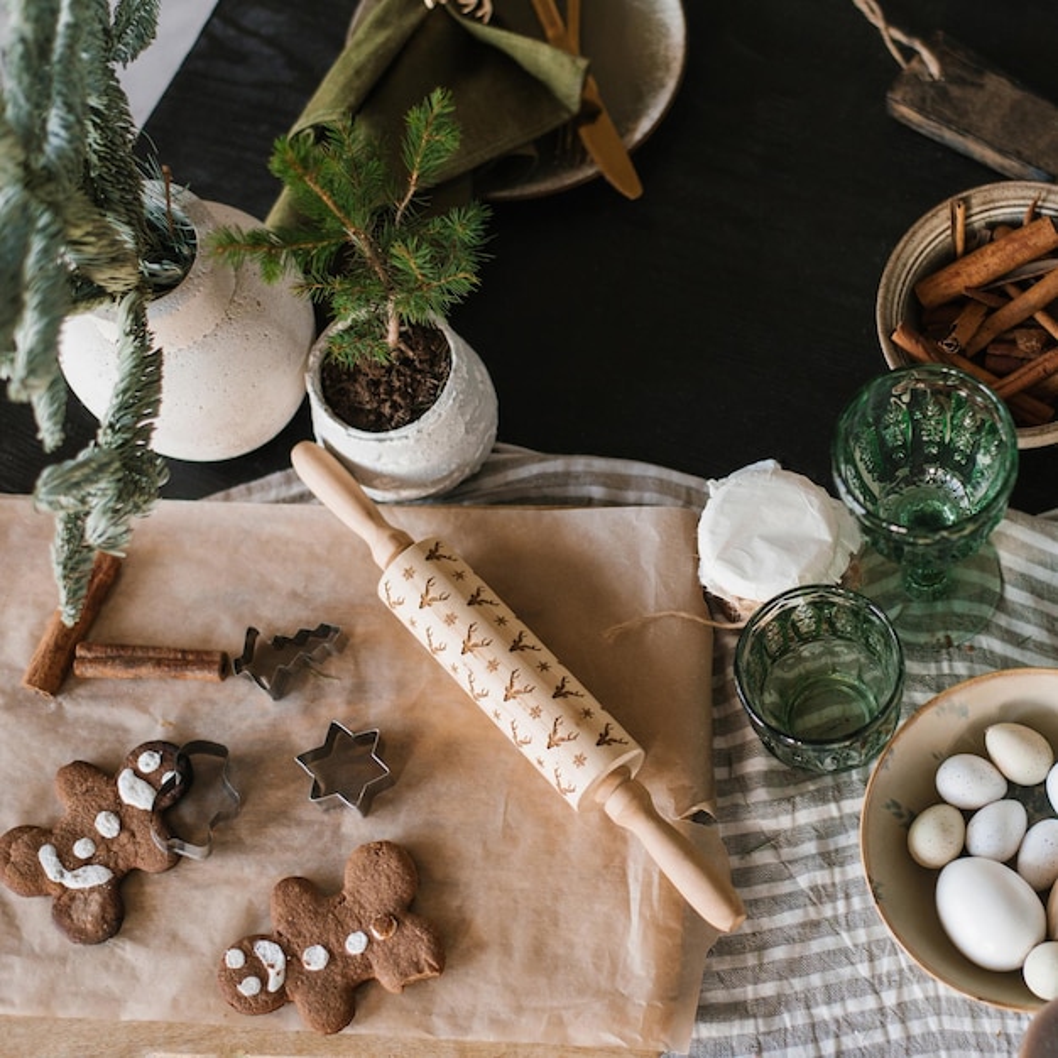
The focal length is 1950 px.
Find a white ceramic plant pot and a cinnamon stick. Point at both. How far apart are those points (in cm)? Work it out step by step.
White ceramic plant pot: at (208, 350), depth ≈ 103.8 cm
Cinnamon stick: at (938, 355), depth ≈ 106.9 cm
Difference in the image plane ≈ 39.4 cm
Depth difference = 106.9 − 103.8 = 3.1 cm
Straight-line distance = √(difference in the image plane² + depth difference²) = √(39.4² + 3.1²) = 39.5 cm
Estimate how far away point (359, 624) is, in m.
1.099
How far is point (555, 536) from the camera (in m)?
1.103
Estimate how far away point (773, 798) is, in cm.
105.8
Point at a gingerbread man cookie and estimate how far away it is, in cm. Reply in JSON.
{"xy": [335, 942], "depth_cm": 103.4}
